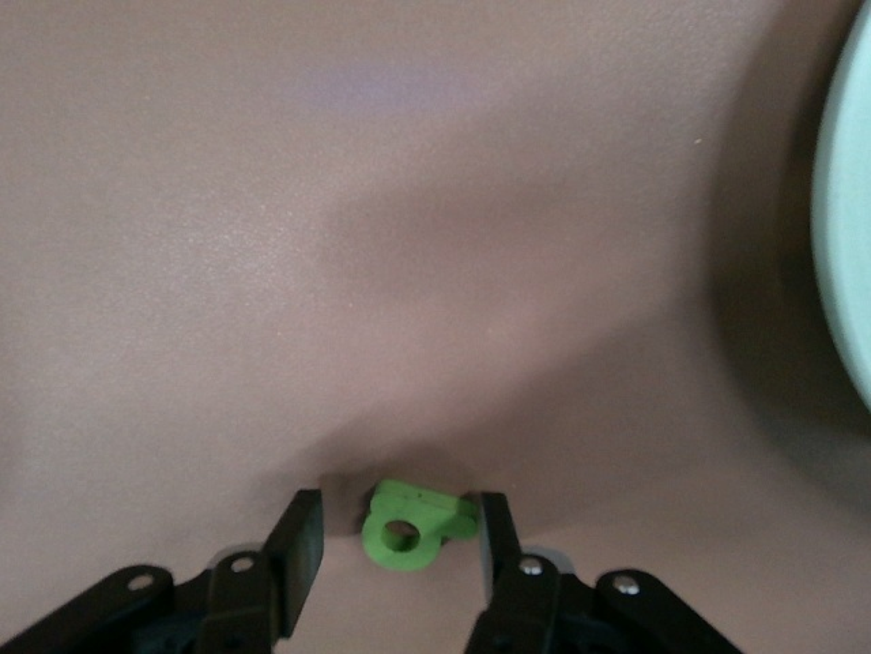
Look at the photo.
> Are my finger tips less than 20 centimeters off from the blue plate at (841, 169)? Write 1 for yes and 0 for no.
1
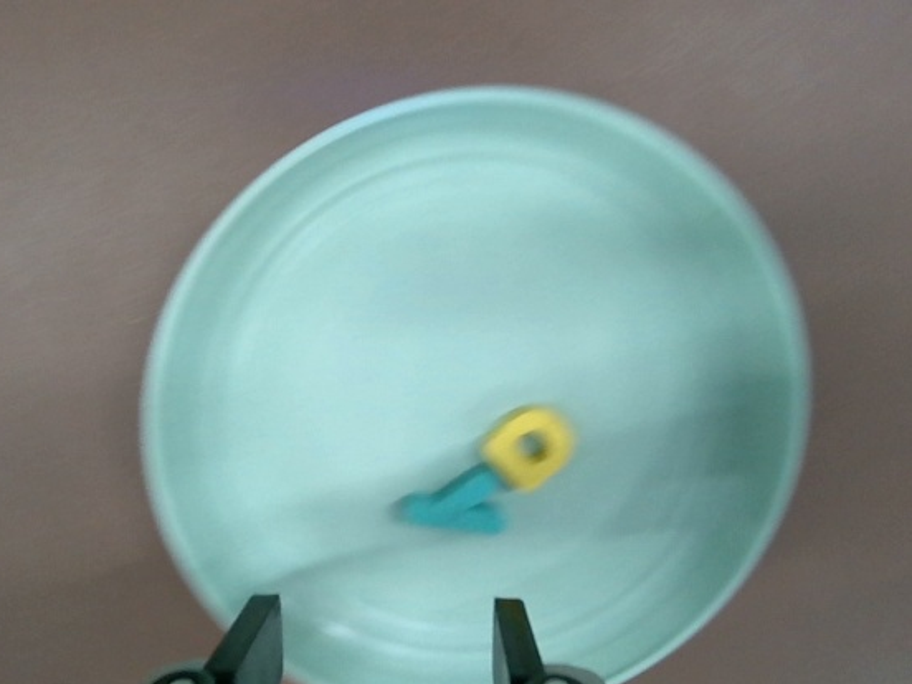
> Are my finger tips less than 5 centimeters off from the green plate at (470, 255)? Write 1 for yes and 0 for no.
0
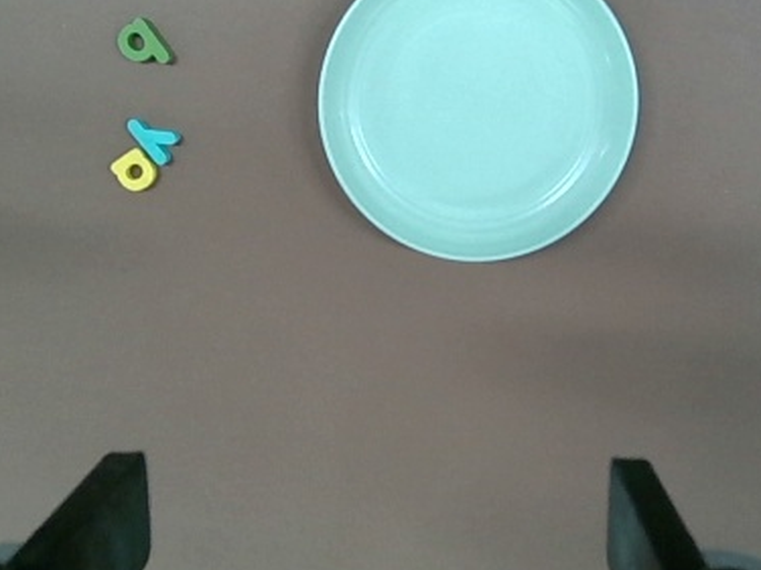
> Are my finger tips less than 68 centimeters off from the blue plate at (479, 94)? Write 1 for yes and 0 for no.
1
